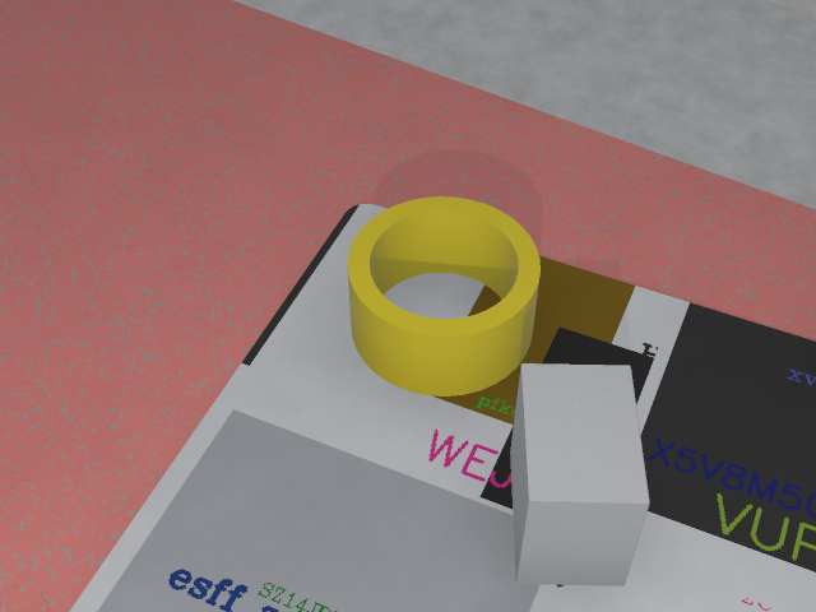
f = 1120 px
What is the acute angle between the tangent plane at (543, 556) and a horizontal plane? 90 deg.
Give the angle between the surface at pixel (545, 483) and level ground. 0 deg.
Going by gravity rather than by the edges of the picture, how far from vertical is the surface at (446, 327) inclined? 90 deg.
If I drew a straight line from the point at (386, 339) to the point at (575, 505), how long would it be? 143 millimetres.
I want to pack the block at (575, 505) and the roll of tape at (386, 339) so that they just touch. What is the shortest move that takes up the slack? 40 millimetres.
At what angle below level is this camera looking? 49 deg.
